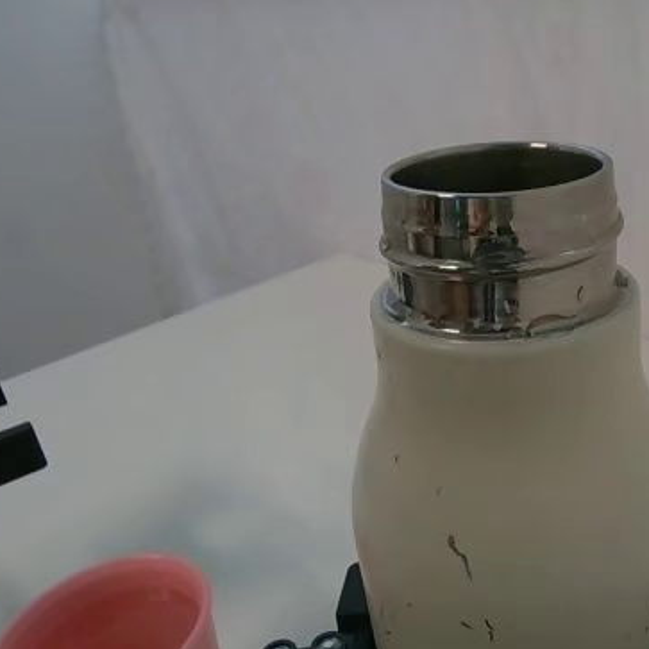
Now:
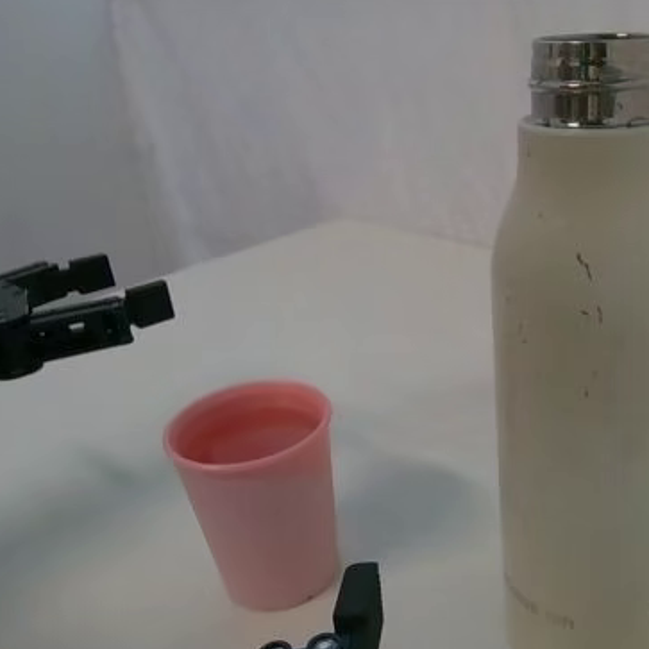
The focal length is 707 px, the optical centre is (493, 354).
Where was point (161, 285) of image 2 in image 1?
[27, 427]
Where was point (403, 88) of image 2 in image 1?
[396, 120]
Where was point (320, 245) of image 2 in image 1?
[313, 288]
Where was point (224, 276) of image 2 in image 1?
[204, 327]
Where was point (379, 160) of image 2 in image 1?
[375, 196]
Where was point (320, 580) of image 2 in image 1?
out of view
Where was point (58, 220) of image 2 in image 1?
[53, 253]
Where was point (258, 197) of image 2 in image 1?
[256, 229]
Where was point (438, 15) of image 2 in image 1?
[430, 40]
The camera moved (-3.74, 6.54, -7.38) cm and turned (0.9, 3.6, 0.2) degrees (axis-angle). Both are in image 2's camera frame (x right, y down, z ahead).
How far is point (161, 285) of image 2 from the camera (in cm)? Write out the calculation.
Same point in image 1: (27, 427)
Lens distortion: small
With the camera's turn undone = (27, 427) rotated by (-0.9, -3.6, -0.2) degrees = (-40, 444)
Parallax in x = -40 − 161 = -201 px
Pixels from centre = -40 − 493 = -533 px
Depth = (focal length × move right − pixels from centre × move ahead) ÷ parallax = (707 × (-3.74) − (-533) × (-7.38)) ÷ (-201) = (-2644.18 − 3933.54) ÷ (-201) = -6577.72 ÷ (-201) = 32.7 cm
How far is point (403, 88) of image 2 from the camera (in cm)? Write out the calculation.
Same point in image 1: (396, 120)
Lens distortion: small
With the camera's turn undone = (396, 120) rotated by (-0.9, -3.6, -0.2) degrees = (350, 130)
Parallax in x = 350 − 403 = -53 px
Pixels from centre = 350 − 493 = -143 px
Depth = (focal length × move right − pixels from centre × move ahead) ÷ parallax = (707 × (-3.74) − (-143) × (-7.38)) ÷ (-53) = (-2644.18 − 1055.34) ÷ (-53) = -3699.52 ÷ (-53) = 69.8 cm
